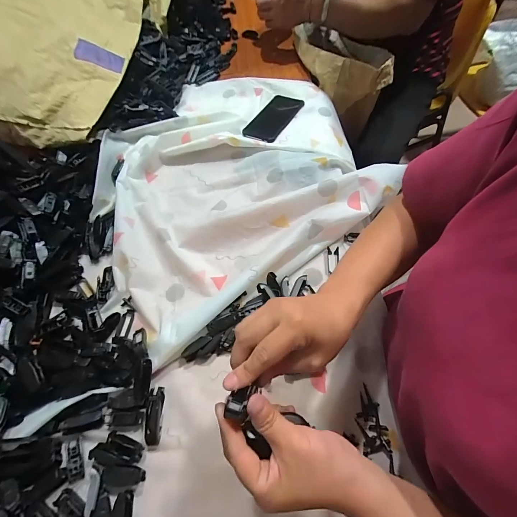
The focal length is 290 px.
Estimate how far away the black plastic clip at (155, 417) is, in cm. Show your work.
Edge pixels: (159, 386), (152, 447)
True span across the view ≈ 7.9 cm
Apparent span = √((159 − 152)² + (447 − 386)²) = 61 px
Depth = focal length × true span ÷ apparent span = 290 × 7.9 ÷ 61 = 37.6 cm
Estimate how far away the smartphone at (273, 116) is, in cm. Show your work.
Edge pixels: (243, 135), (304, 101)
True span across the view ≈ 15.4 cm
Apparent span = √((304 − 243)² + (135 − 101)²) = 70 px
Depth = focal length × true span ÷ apparent span = 290 × 15.4 ÷ 70 = 63.8 cm
